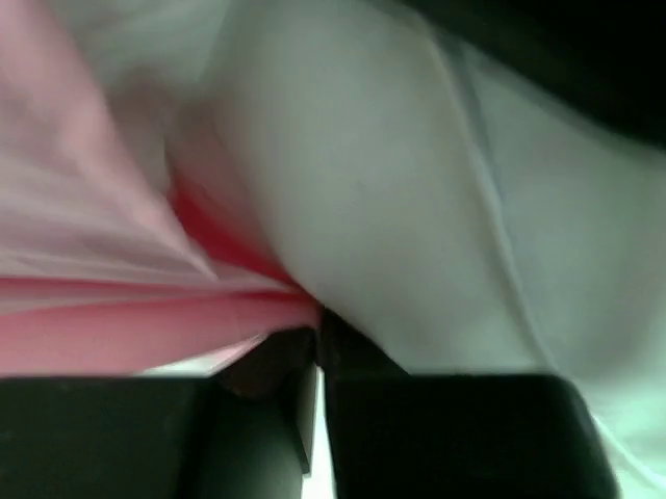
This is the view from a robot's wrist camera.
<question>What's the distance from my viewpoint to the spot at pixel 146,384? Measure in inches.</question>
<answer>1.3 in</answer>
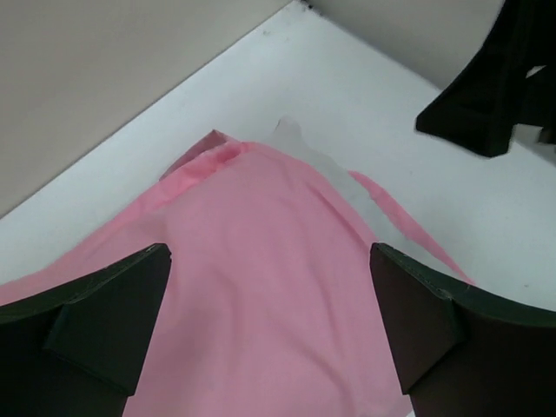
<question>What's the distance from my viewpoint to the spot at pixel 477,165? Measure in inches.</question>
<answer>22.1 in</answer>
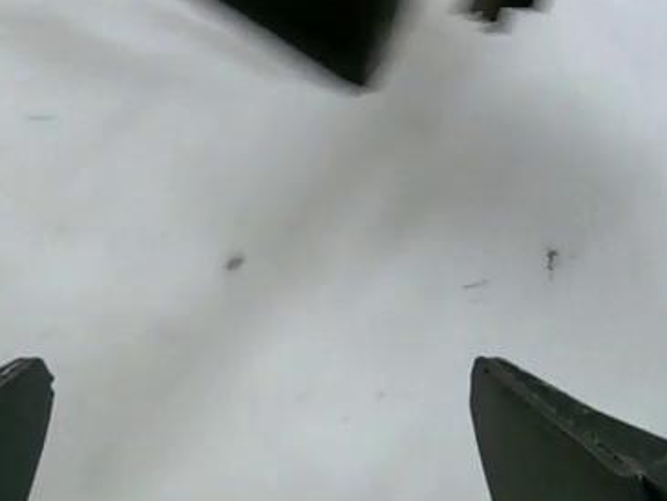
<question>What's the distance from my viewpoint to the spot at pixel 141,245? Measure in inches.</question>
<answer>9.5 in</answer>
